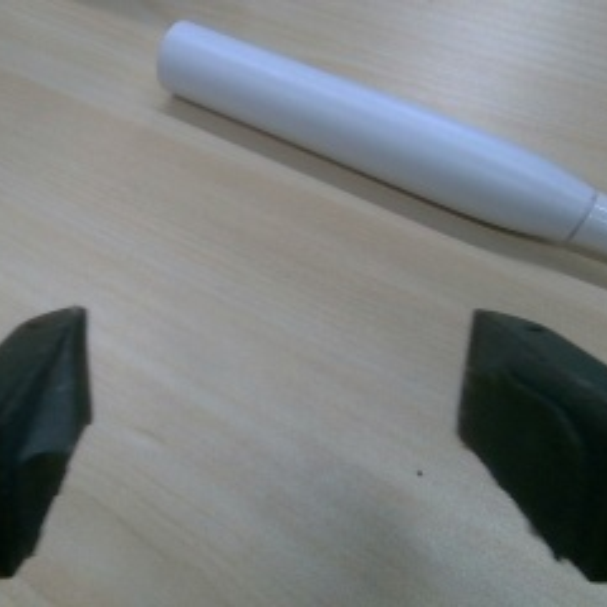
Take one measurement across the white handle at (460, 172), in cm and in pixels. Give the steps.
True size ≈ 2.4 cm
Edges: (447, 206), (477, 131)
Apparent size = sqrt((477 - 447)^2 + (206 - 131)^2) = 81 px
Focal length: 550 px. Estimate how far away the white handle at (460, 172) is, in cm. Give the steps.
Distance = focal length * true size / apparent size = 550 * 2.4 / 81 = 16.3 cm
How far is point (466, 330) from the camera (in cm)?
15.7
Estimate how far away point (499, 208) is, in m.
0.17
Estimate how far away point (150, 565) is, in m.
0.13
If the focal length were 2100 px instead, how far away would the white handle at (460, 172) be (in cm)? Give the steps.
Distance = focal length * true size / apparent size = 2100 * 2.4 / 81 = 62.2 cm
